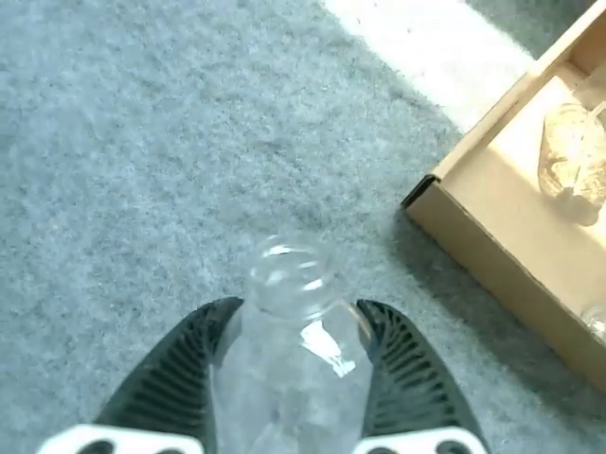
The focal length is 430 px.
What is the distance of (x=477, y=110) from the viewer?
0.241 meters

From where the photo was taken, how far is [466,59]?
0.250 m

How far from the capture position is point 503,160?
0.760 ft

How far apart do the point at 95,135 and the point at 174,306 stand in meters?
0.096

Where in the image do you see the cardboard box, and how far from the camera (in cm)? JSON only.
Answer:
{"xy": [492, 237], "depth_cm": 17.3}

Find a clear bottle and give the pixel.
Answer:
[285,331]

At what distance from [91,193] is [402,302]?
0.517 feet

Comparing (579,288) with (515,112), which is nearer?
(579,288)

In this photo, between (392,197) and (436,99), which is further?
(436,99)

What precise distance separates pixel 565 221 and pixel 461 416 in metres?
0.184

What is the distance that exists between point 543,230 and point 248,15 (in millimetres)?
199

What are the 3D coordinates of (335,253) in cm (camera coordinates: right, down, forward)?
(1.1, 1.2, 20.8)

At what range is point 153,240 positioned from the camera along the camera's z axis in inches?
7.92

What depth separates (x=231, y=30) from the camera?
23.9 cm

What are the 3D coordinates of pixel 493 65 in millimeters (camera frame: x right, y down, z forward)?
(105, -95, 251)

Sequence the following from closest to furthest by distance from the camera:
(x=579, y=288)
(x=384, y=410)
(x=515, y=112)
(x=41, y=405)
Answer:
(x=384, y=410) → (x=41, y=405) → (x=579, y=288) → (x=515, y=112)

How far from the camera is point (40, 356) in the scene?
0.182 metres

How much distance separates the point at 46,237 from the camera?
19.7 centimetres

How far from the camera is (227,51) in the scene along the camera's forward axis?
0.235 meters
